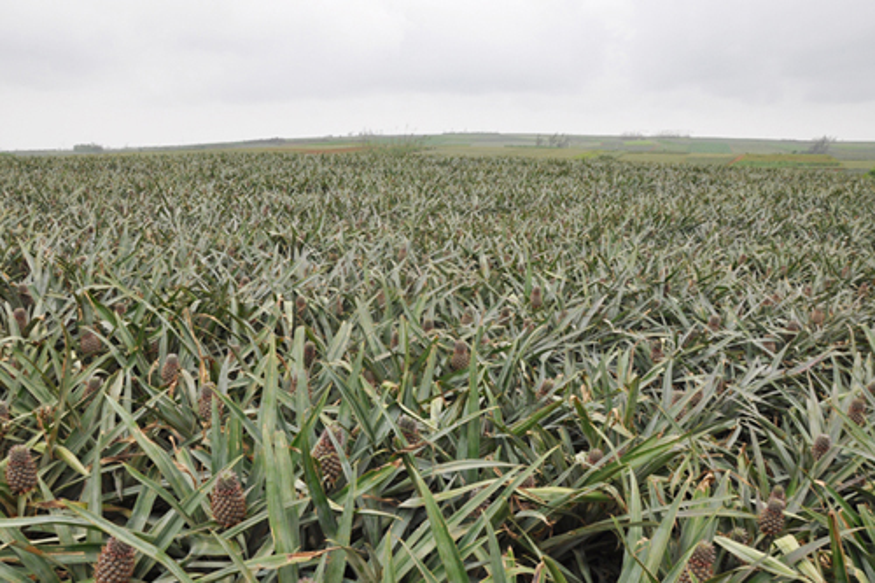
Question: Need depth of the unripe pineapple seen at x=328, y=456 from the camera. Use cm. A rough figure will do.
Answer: I'd say 146cm.

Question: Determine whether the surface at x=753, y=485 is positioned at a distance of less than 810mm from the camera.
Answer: No.

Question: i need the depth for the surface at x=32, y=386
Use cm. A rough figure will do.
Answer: 179cm, roughly.

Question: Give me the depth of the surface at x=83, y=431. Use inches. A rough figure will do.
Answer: I'd estimate 66in.

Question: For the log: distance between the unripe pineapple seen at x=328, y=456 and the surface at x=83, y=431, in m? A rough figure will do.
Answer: Around 0.78m.

